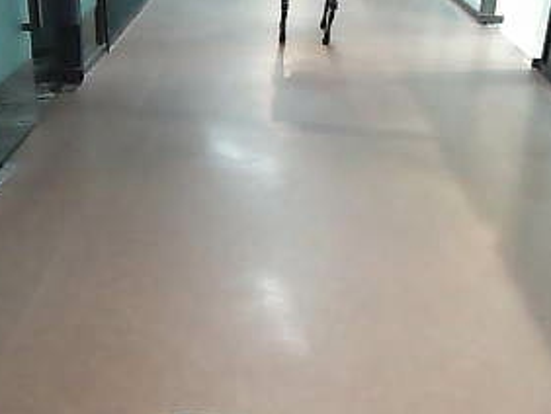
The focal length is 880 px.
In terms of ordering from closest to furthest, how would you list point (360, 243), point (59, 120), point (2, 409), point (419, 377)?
1. point (2, 409)
2. point (419, 377)
3. point (360, 243)
4. point (59, 120)

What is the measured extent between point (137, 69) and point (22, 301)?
1.668 meters

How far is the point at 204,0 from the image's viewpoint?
4.320 metres

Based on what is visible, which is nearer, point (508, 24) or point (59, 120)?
point (59, 120)

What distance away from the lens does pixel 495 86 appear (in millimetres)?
3311

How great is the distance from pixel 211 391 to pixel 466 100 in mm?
1936

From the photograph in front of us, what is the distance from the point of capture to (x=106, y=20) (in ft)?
10.989

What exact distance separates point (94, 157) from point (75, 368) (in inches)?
40.35

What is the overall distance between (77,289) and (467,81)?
2009 mm

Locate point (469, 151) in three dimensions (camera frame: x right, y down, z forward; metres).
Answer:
(0.576, -0.161, 2.701)

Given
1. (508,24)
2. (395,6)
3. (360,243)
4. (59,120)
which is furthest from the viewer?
(395,6)

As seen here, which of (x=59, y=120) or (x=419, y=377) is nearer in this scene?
(x=419, y=377)

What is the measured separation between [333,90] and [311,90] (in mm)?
76

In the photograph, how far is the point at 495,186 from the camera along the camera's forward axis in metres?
2.459

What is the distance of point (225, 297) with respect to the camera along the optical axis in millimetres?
1799

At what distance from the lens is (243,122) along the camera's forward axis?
2.806 m

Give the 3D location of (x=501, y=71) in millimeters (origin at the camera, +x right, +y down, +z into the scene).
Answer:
(848, -504, 3480)

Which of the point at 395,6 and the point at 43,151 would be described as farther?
the point at 395,6

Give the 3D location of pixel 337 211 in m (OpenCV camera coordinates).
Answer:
(0.154, 0.013, 2.236)

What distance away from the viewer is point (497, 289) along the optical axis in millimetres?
1928

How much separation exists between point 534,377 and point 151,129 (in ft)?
4.782

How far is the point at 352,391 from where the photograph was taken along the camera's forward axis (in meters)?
1.533

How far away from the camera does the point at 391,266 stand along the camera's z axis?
1.990 metres
